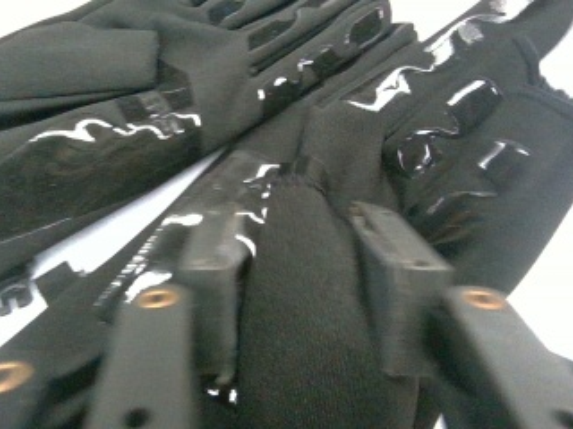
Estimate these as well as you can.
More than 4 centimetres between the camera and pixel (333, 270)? Yes.
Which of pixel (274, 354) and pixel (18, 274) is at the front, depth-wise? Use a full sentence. Of pixel (274, 354) and pixel (18, 274), nearest the camera position is pixel (274, 354).
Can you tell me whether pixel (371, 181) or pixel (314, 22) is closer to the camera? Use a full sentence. Comparing how far pixel (371, 181) and pixel (314, 22) are from the camera, the nearer is pixel (371, 181).
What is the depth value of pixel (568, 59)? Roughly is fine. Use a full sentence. The camera is separated from pixel (568, 59) by 17 centimetres.
